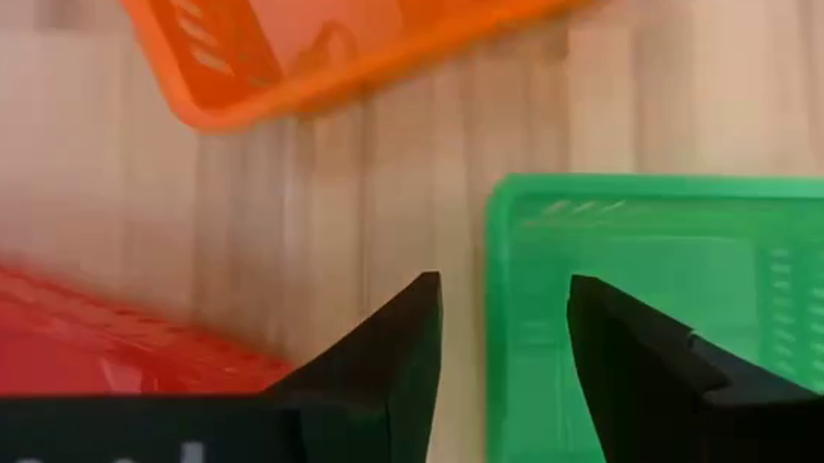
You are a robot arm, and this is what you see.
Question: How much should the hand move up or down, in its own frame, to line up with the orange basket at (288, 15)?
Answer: Move 57 mm up.

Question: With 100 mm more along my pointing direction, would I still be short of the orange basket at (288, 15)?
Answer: nope

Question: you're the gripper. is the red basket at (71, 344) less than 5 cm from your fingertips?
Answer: nope

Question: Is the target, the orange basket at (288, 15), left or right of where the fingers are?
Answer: The answer is left.

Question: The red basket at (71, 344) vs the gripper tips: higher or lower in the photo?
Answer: In the photo, the red basket at (71, 344) appears lower than the gripper tips.

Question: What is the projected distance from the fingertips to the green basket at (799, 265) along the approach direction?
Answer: 29 mm.

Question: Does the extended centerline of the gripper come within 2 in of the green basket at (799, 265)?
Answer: nope

